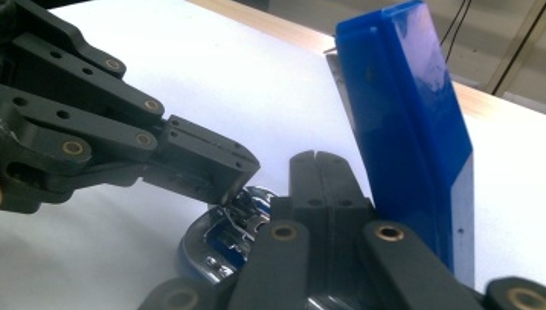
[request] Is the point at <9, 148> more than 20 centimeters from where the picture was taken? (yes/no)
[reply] no
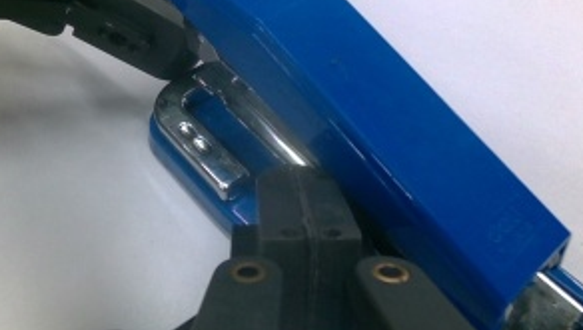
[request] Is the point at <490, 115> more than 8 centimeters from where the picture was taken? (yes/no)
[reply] yes
